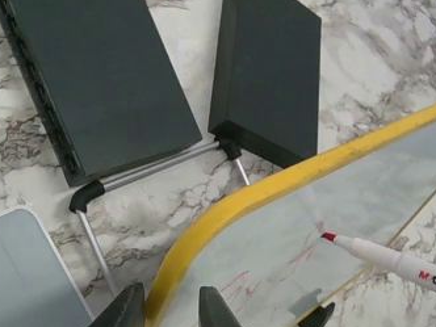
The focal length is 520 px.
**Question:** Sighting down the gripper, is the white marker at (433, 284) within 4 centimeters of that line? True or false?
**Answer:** False.

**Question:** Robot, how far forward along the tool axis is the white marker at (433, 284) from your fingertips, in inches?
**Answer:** 1.0 inches.

